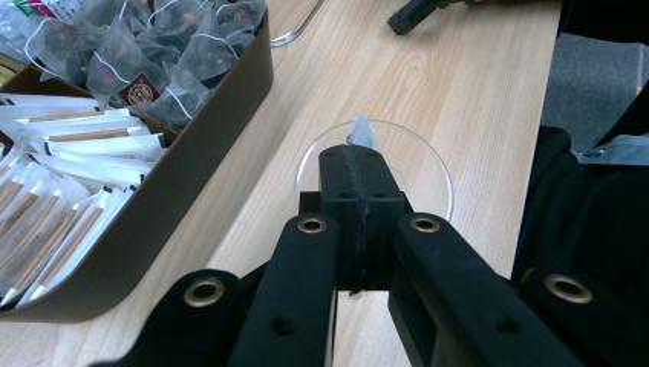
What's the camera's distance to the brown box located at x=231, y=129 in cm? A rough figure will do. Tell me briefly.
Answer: Maybe 24 cm.
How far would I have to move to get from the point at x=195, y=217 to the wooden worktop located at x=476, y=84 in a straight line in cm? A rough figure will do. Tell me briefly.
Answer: Roughly 26 cm in a straight line.
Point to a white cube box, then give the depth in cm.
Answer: I don't see a white cube box.
